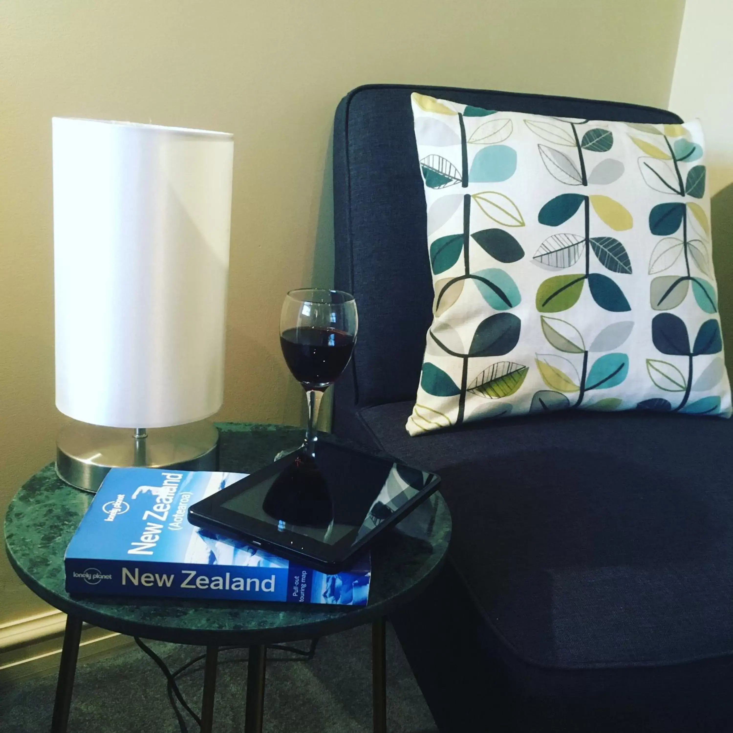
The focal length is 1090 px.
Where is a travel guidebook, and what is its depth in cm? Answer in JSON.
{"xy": [185, 552], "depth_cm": 79.9}
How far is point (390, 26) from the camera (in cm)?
124.2
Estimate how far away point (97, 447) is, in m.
0.969
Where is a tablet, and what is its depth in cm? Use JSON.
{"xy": [316, 505], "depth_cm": 87.8}
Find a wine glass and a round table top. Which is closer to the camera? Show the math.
Wine glass: pixel (317, 344), depth ~ 92.0 cm
Round table top: pixel (199, 617), depth ~ 78.0 cm
Depths: 78.0 < 92.0
Closer: round table top
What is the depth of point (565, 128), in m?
1.187
